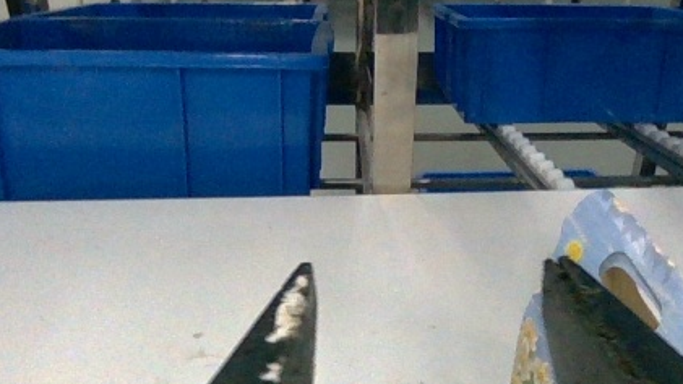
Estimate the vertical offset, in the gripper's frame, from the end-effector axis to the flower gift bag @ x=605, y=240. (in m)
Down by 0.139 m.
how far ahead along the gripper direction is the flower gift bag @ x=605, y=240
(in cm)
17.5 cm.
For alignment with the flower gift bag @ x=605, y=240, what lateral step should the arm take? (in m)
Right by 0.105 m.
